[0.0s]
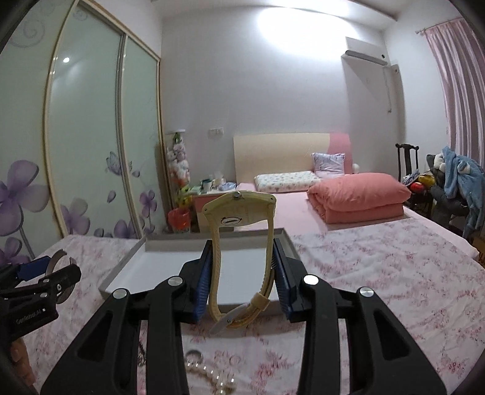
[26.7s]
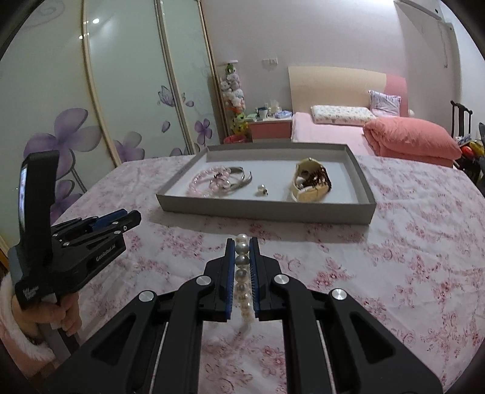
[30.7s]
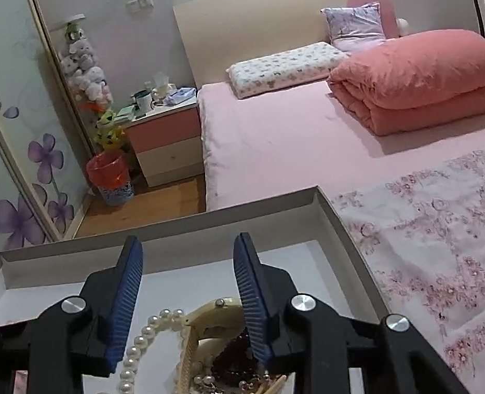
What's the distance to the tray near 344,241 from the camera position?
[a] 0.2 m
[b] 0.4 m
[a]
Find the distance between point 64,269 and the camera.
0.3 m
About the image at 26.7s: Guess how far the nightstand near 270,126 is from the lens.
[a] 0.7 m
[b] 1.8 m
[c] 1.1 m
[b]
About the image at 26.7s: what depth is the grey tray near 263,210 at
0.2 m
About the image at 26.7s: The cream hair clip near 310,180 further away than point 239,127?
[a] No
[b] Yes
[a]
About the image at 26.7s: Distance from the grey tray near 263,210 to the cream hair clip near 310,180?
0.1 m
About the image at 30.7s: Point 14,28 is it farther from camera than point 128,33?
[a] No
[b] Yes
[a]
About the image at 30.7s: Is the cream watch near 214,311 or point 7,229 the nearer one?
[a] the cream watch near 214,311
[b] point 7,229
[a]
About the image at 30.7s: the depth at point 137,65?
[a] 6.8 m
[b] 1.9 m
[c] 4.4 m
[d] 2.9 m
[b]
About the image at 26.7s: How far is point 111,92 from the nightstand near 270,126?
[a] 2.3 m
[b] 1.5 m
[b]
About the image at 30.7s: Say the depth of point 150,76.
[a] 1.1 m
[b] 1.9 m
[b]
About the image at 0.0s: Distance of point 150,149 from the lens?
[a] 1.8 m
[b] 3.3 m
[a]
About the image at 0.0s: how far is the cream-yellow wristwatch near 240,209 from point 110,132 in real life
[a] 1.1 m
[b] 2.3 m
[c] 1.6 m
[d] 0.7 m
[c]
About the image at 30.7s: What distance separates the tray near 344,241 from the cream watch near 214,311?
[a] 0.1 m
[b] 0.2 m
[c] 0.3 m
[a]
